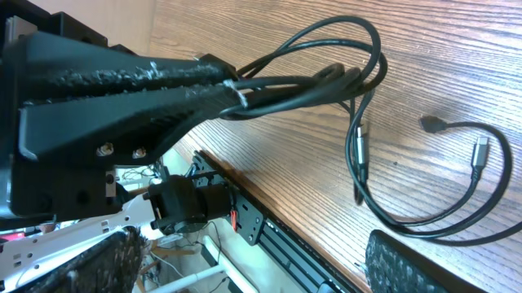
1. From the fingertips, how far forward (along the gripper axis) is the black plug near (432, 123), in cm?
Still 19.9 cm.
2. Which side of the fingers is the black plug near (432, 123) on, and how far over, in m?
Approximately 0.188 m right.
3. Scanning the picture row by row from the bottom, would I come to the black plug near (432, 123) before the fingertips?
No.
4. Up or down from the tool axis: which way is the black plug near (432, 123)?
Move down.
